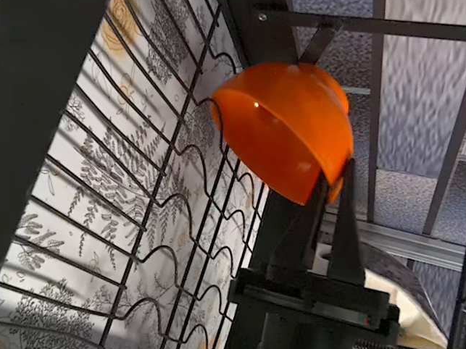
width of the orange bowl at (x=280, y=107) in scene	3 inches
